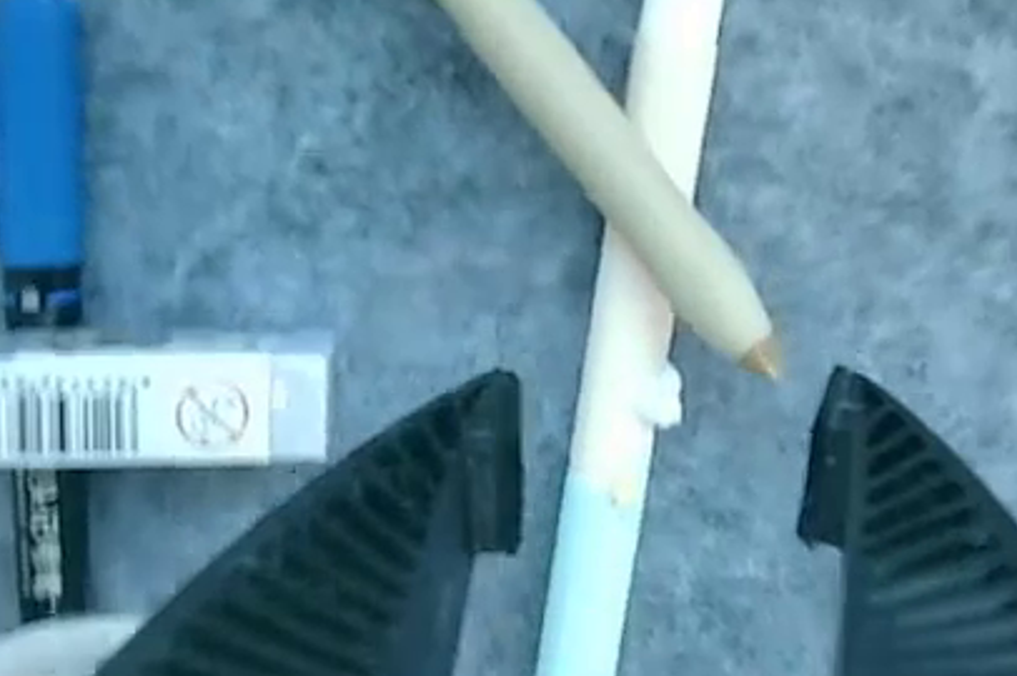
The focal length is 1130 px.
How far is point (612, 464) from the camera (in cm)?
16.9
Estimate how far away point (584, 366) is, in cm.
17.2
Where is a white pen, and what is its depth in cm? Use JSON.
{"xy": [629, 379], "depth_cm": 16.7}
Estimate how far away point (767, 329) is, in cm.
15.2
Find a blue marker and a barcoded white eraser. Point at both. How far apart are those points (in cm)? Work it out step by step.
Blue marker: at (33, 36), depth: about 16.9 cm
Barcoded white eraser: at (221, 404), depth: about 16.2 cm
Offset in the image plane: about 6.2 cm
Depth offset = 16.9 - 16.2 = 0.7 cm
Straight-line distance = sqrt(offset in the image plane^2 + depth offset^2) = sqrt(6.2^2 + 0.7^2) = 6.2 cm
